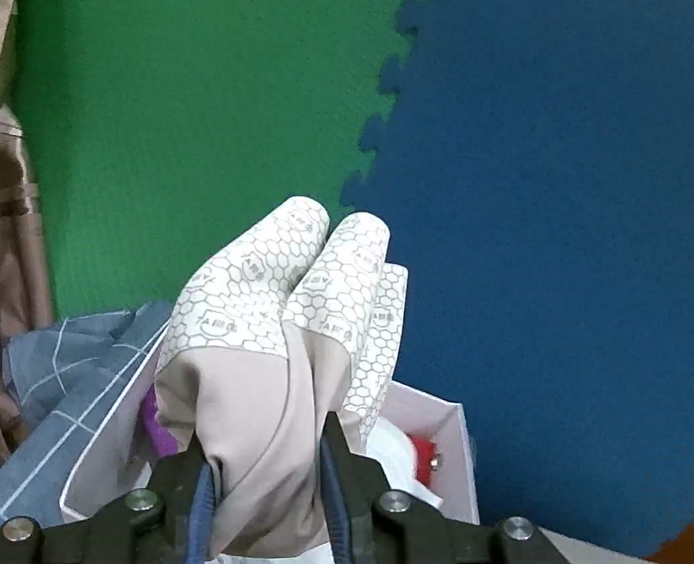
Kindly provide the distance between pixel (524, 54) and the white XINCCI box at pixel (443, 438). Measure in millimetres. approx. 388 millimetres
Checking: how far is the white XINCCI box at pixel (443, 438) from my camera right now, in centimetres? approx. 40.0 centimetres
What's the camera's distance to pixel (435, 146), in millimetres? approx. 400 millimetres
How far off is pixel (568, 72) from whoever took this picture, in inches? approx. 12.6 inches
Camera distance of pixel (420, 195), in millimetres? approx. 429 millimetres
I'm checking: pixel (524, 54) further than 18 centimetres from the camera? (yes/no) yes
